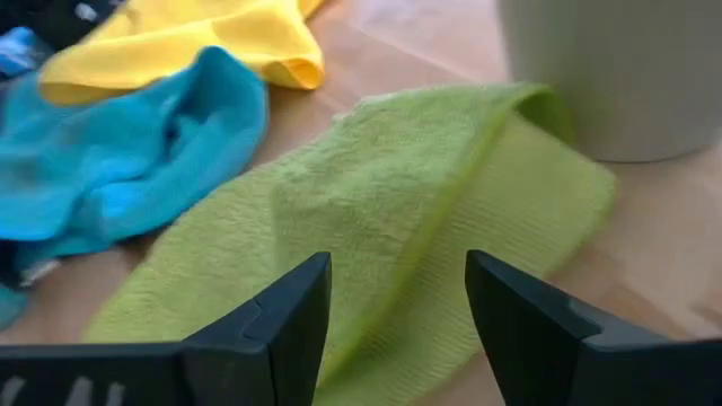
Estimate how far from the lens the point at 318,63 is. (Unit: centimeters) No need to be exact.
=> 26 cm or so.
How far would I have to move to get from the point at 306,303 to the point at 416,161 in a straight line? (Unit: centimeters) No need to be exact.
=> Approximately 6 cm.
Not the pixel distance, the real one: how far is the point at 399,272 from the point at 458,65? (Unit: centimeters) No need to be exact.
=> Somewhere around 17 cm.
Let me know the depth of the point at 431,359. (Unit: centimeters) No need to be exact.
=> Somewhere near 13 cm.
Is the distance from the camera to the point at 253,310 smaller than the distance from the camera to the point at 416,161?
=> yes
